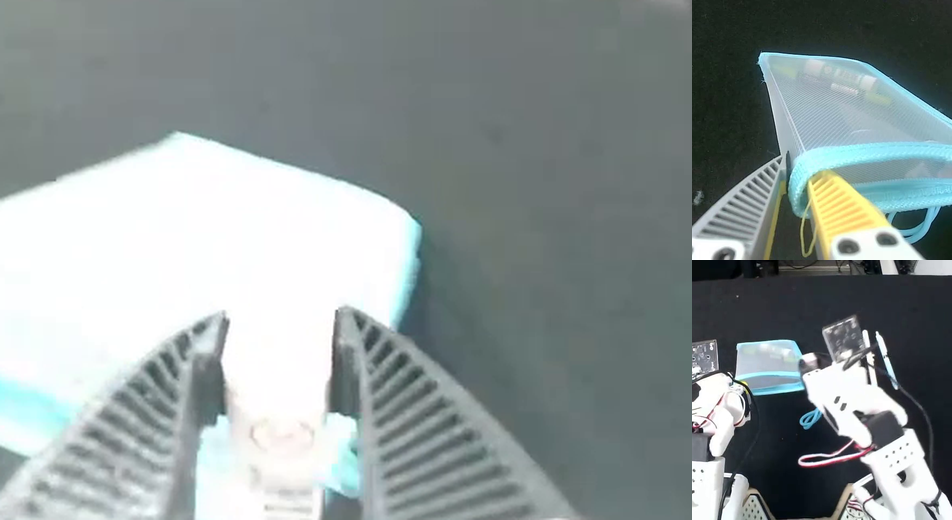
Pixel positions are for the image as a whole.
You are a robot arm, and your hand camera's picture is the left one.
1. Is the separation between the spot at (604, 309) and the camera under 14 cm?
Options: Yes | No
No
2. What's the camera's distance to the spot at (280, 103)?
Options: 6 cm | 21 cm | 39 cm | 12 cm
39 cm
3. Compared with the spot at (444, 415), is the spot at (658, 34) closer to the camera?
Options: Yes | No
No
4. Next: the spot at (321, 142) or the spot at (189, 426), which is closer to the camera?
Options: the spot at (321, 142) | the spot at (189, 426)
the spot at (189, 426)
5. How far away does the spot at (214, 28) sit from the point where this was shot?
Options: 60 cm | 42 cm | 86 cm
42 cm
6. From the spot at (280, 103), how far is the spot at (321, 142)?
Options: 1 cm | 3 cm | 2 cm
3 cm
